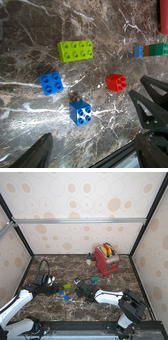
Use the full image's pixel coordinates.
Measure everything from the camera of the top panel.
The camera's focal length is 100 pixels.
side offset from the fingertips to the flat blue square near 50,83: left by 70 millimetres
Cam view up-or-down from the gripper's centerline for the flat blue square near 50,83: up
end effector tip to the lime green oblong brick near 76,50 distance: 139 millimetres
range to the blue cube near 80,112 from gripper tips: 83 millimetres
